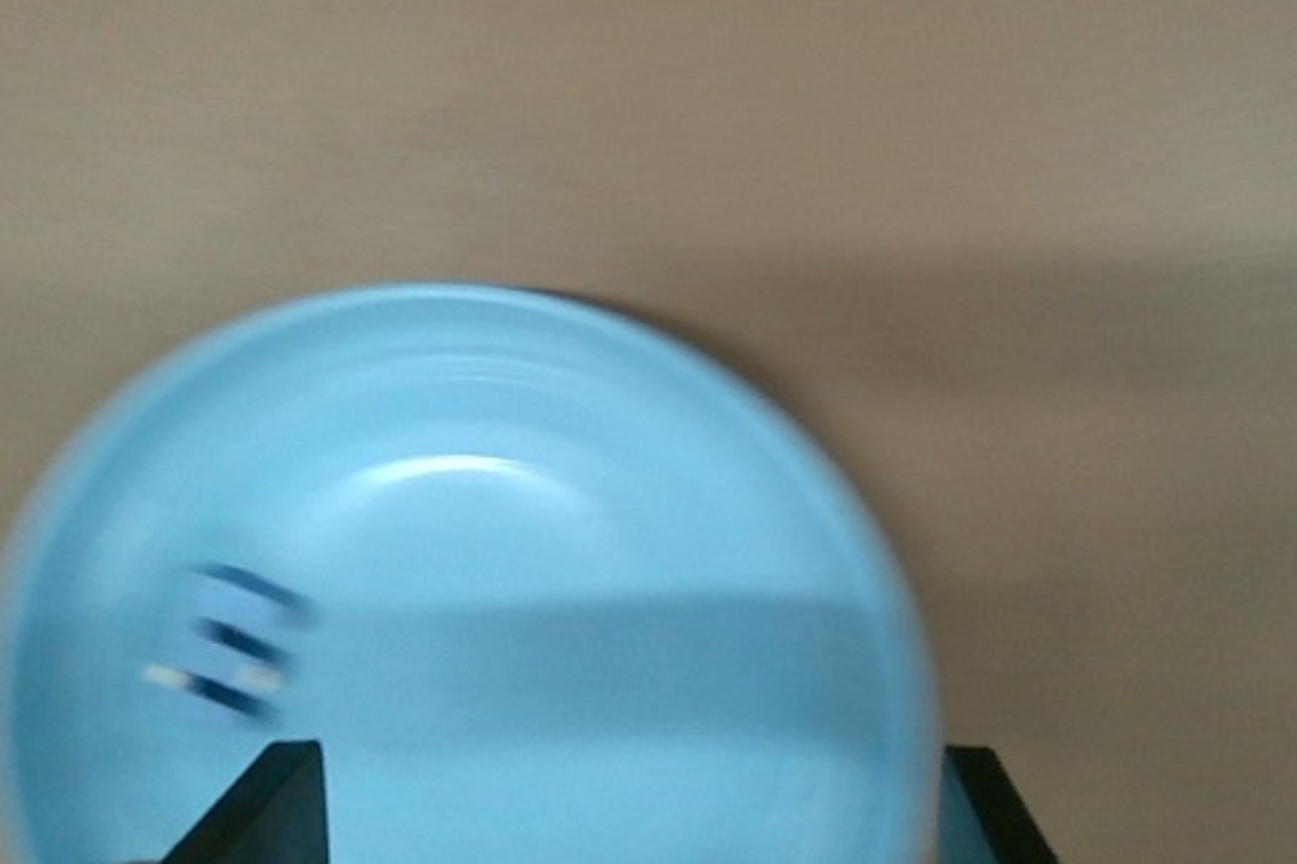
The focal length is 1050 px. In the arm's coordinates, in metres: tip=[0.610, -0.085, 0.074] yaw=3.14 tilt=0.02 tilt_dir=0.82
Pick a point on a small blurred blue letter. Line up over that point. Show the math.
Small blurred blue letter: pixel (232, 641)
Going straight down, the gripper lands at: (656, 651)
Offset right in the image ~ -0.095 m
Offset up in the image ~ 0.005 m
Image right, in the arm's axes = (cos(yaw), sin(yaw)) = (cos(3.14), sin(3.14)) = (-1.000, 0.002)
Image up, in the arm's axes = (-sin(yaw), cos(yaw)) = (-0.002, -1.000)
Move = offset right * image right + offset up * image up = -0.095 * (-1.000, 0.002) + 0.005 * (-0.002, -1.000) = (0.095, -0.005) m
Target = tip + move = (0.610, -0.085) + (0.095, -0.005) = (0.705, -0.090) m
Length of the move = sqrt(0.095**2 + (-0.005)**2) = 0.095 m
Lined up before moving (within 0.02 m)? 0.095 >= 0.02, so no
